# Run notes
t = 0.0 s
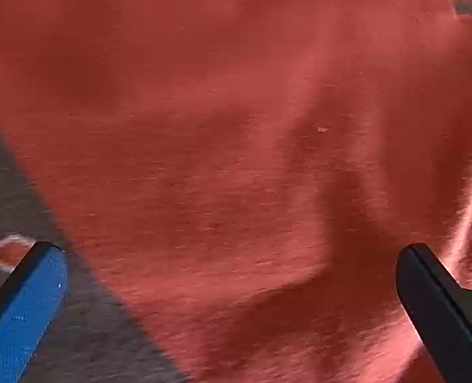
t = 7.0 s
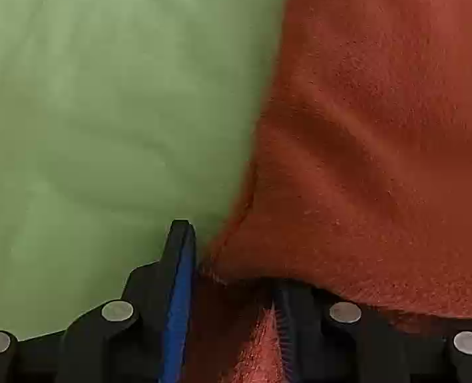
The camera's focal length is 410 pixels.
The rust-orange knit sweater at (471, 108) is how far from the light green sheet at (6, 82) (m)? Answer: 0.173
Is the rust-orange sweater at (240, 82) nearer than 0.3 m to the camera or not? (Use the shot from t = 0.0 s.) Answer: Yep.
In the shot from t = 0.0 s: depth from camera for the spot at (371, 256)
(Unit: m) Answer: 0.154
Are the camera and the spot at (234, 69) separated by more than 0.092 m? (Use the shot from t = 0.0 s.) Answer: Yep.
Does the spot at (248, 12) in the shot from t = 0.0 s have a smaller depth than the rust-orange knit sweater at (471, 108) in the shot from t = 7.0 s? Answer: Nope.
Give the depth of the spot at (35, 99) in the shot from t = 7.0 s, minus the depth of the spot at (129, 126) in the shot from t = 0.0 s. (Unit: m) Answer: -0.020
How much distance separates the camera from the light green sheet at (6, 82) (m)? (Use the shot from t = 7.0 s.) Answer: 0.133
